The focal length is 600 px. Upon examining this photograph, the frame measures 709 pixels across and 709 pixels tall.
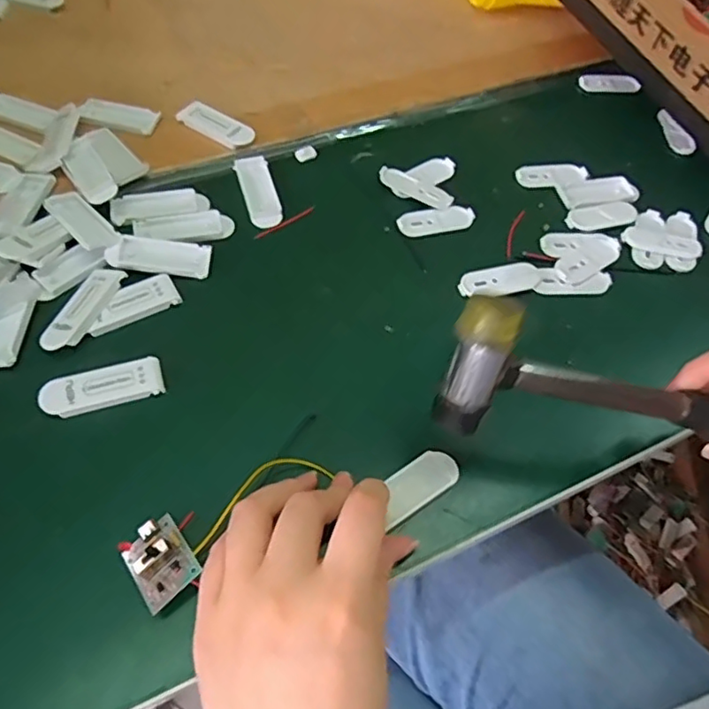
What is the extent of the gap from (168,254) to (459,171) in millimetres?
201

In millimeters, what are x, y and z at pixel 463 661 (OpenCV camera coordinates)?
(71, 199, 387)

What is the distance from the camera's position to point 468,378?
24.9 cm

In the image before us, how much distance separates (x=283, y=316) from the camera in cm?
33.9

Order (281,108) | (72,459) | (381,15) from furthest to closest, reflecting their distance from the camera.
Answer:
(381,15) → (281,108) → (72,459)

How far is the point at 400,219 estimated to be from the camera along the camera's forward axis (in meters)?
0.379

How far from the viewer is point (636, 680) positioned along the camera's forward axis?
1.231 feet

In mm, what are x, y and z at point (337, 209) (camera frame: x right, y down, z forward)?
(-11, -92, 380)

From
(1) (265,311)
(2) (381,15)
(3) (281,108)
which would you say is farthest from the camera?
(2) (381,15)

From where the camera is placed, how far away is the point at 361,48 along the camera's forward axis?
1.551 feet

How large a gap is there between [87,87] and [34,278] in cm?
18.0

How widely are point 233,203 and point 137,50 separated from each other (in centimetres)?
18.1

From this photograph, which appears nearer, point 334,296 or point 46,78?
point 334,296

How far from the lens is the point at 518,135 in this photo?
0.436 m

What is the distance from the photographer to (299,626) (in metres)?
0.209

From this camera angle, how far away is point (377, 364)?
0.335 metres

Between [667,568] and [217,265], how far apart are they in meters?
0.948

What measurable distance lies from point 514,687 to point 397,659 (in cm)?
8.1

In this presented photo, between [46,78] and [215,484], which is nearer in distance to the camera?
[215,484]

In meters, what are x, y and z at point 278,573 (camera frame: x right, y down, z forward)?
(-0.028, 0.081, 0.222)

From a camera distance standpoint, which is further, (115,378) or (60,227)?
(60,227)

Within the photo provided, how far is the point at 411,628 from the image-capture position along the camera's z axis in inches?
15.47

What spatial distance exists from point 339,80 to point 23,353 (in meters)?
0.296
